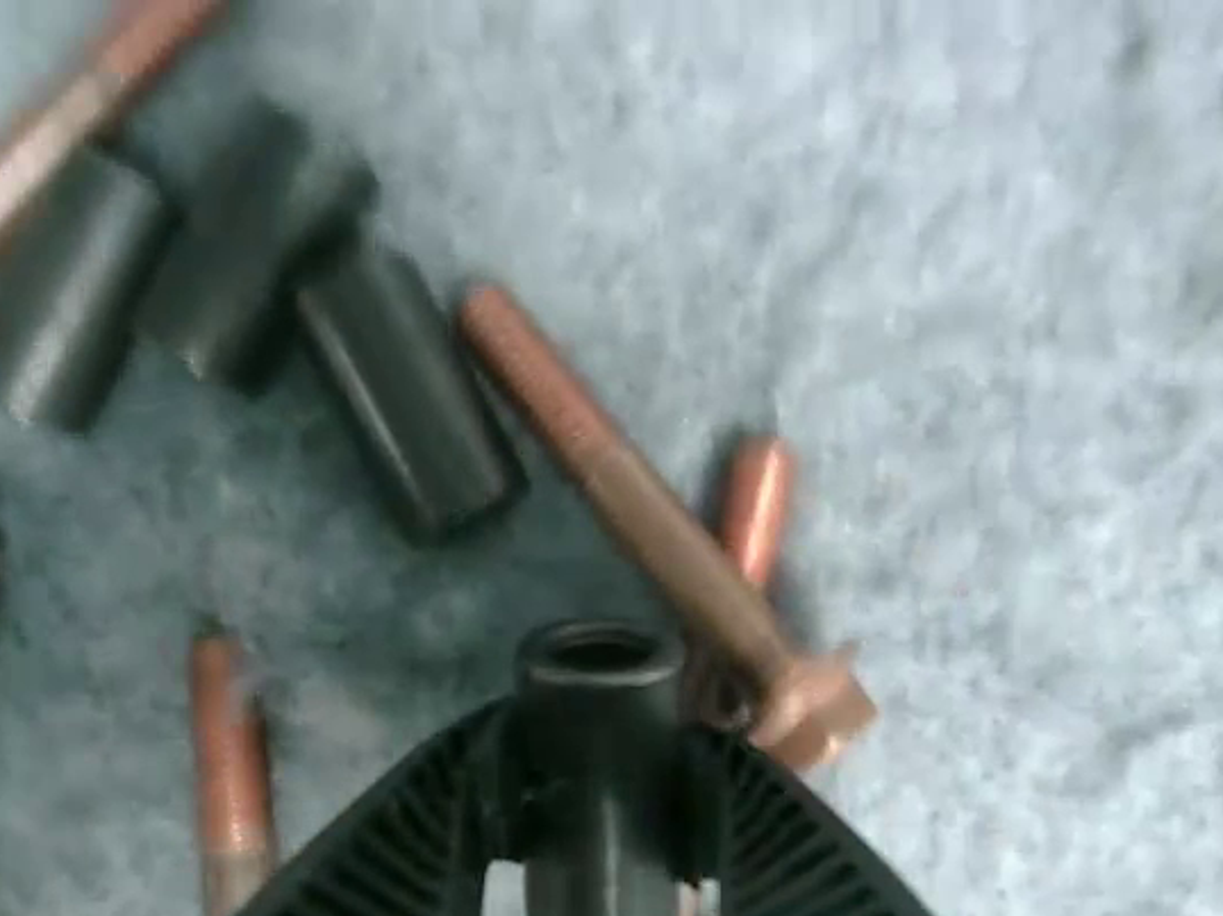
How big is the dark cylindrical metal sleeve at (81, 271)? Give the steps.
Physical span ≈ 3.5 cm
Edge pixels: (17, 420), (127, 167)
Span in the image = √((127 − 17)² + (420 − 167)²) = 276 px
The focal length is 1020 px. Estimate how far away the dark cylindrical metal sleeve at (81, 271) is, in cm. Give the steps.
Distance = focal length × physical span ÷ span in the image = 1020 × 3.5 ÷ 276 = 12.9 cm
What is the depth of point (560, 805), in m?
0.11
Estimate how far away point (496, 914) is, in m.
0.14
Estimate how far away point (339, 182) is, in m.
0.13
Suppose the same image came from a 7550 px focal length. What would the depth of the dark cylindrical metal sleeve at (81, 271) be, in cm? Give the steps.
Distance = focal length × physical span ÷ span in the image = 7550 × 3.5 ÷ 276 = 95.7 cm
